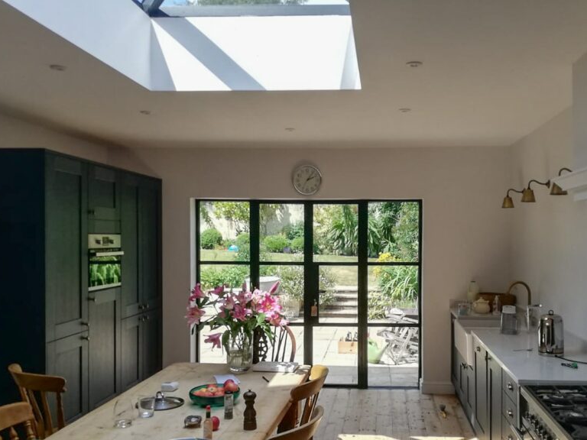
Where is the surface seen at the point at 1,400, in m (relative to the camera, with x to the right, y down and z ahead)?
(-1.94, 1.20, 3.92)

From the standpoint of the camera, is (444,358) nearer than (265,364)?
No

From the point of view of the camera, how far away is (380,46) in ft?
9.46

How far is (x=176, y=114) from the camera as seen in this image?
4544 mm

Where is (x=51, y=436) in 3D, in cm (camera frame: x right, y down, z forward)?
(-106, 95, 261)

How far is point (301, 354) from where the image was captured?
6533 millimetres

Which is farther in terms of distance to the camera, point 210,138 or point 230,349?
point 210,138

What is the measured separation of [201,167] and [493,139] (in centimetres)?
296

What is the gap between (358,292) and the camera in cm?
651

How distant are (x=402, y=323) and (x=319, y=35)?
143 inches

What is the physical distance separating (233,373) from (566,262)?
8.31 ft

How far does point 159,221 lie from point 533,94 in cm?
391

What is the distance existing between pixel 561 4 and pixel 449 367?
4570mm

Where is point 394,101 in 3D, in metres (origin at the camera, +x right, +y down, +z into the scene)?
(0.68, -0.80, 4.11)

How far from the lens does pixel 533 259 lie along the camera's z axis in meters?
5.38

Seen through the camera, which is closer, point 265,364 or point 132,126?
point 265,364

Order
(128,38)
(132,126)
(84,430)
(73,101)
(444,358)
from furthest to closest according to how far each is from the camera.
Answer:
(444,358), (132,126), (73,101), (128,38), (84,430)

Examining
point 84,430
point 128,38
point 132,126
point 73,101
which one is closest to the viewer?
point 84,430

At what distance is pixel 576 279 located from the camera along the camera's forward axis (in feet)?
13.7

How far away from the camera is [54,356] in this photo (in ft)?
13.4

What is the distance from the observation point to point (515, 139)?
19.1 feet

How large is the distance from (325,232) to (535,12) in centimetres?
423

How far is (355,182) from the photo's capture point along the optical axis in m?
6.34
